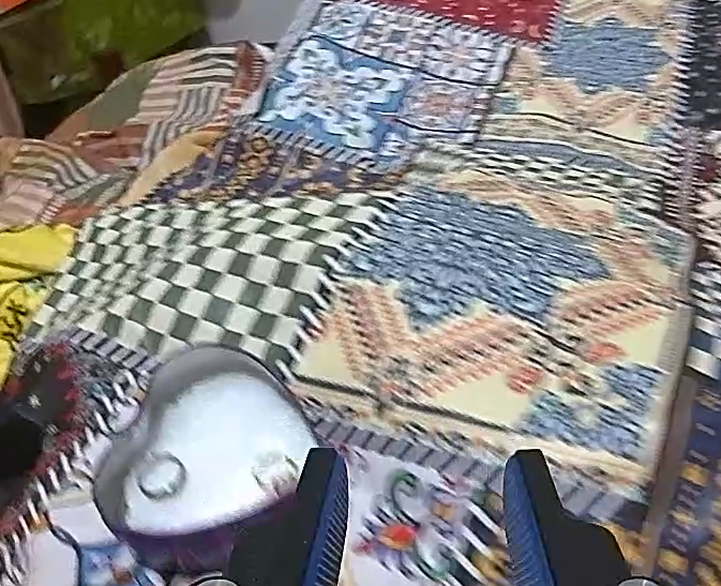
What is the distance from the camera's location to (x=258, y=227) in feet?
1.24

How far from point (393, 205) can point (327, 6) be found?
40.3 centimetres

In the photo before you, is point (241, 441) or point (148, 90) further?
point (148, 90)

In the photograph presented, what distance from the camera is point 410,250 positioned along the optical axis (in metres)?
0.34

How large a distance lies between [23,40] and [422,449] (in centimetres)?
170.8

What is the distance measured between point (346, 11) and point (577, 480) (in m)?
0.57

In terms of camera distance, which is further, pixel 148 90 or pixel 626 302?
pixel 148 90

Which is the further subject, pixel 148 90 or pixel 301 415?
pixel 148 90

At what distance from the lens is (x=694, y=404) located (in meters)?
0.24

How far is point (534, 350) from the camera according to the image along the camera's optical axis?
283mm

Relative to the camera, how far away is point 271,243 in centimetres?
36.4

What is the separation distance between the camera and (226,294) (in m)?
0.36

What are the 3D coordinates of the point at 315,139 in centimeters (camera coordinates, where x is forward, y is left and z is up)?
(57.7, 4.1, 13.6)

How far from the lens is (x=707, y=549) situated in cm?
21.1

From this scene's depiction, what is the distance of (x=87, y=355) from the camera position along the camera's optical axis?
35.5 cm

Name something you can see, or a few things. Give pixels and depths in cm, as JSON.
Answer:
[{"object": "box", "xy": [203, 459], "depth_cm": 27.2}]

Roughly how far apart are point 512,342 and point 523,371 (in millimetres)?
16

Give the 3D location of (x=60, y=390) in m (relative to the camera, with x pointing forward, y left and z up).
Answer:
(0.348, 0.172, -0.054)
